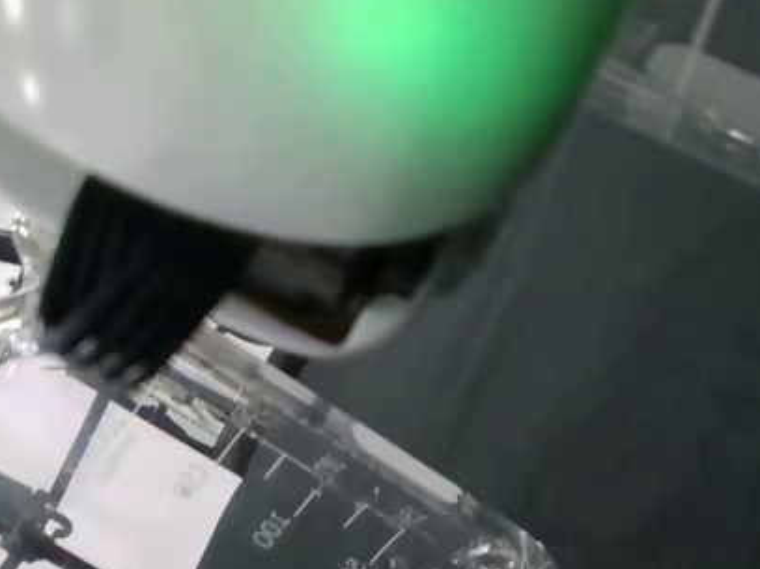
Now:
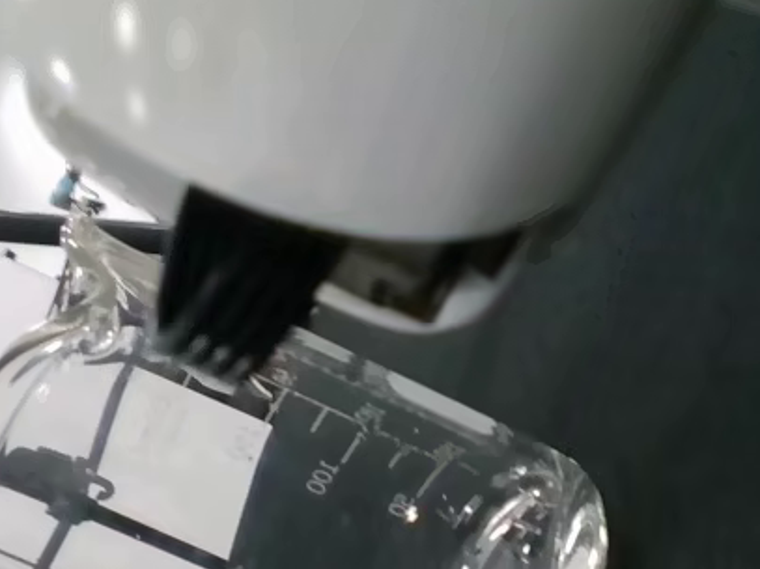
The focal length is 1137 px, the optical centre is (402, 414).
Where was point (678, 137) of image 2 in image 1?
[689, 224]
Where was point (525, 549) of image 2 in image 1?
out of view
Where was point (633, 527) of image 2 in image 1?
out of view
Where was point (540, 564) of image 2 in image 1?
out of view
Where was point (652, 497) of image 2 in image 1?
out of view
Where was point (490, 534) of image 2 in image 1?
out of view
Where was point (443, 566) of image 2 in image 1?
out of view
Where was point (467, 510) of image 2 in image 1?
out of view
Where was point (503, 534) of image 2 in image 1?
out of view
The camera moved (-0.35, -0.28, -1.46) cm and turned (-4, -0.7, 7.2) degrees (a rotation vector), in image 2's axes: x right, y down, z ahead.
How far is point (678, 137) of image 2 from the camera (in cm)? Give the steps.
Match in image 1: (689, 224)
Lens distortion: small
Without the rotation = (689, 224) rotated by (4, 0.7, -7.2) degrees = (677, 105)
Parallax in y = 105 - 137 = -32 px
Pixels from centre = 105 - 414 = -309 px
Depth = (focal length × move down - pixels from centre × move ahead) / parallax = (1137 × (-0.28) - (-309) × (-1.46)) / (-32) = (-318.36 - 451.14) / (-32) = -769.5 / (-32) = 24.0 cm
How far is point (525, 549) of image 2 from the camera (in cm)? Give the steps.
Match in image 1: out of view, so can't triangulate
Depth by eye ≈ 19.1 cm
